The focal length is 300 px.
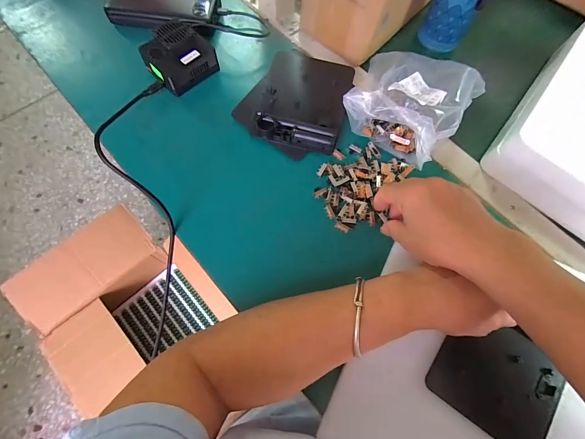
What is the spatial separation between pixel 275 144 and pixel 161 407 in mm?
290

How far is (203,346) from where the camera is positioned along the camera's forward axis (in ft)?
0.810

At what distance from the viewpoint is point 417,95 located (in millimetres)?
367

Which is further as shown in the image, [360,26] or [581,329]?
[360,26]

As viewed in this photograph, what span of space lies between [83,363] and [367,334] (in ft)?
2.330

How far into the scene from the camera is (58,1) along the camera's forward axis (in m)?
0.470

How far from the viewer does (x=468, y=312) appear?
24.9 centimetres

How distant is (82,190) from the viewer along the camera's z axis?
1182 millimetres

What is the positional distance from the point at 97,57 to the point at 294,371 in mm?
497

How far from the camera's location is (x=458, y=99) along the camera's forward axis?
35.2 cm

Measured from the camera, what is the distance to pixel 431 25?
0.441m

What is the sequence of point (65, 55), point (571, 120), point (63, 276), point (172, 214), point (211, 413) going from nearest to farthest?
1. point (211, 413)
2. point (172, 214)
3. point (571, 120)
4. point (65, 55)
5. point (63, 276)

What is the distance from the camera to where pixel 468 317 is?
0.820ft

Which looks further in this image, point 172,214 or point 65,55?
point 65,55

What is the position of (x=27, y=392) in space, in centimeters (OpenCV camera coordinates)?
(-79.7, 52.0, 89.3)

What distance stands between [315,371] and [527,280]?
0.573ft

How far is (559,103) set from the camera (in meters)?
0.380

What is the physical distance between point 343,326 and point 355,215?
13.8 centimetres

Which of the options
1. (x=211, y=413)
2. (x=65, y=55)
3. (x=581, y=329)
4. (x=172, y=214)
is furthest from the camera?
(x=65, y=55)

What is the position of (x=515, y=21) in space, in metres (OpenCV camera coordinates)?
(0.372, -0.329, 0.494)

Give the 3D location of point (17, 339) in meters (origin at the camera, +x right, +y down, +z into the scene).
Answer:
(-0.877, 0.383, 0.945)

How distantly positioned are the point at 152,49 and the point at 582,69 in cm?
56.9

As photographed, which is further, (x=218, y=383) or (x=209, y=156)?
(x=209, y=156)
